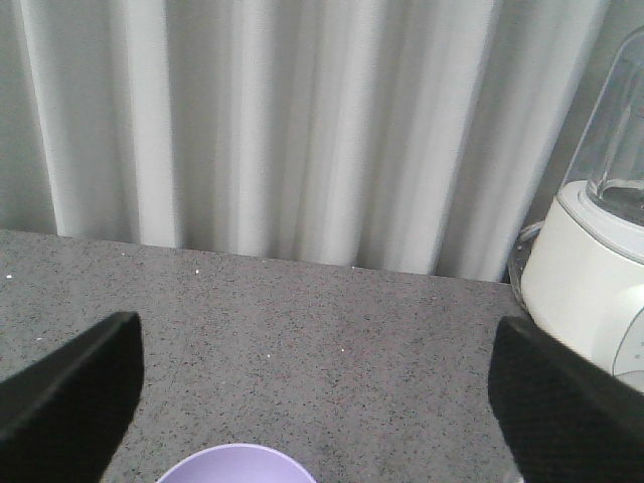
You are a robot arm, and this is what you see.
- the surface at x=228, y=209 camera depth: 0.728 metres
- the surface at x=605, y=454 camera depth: 0.079 metres
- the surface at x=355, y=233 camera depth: 0.716 metres
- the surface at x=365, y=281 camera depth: 0.702 metres
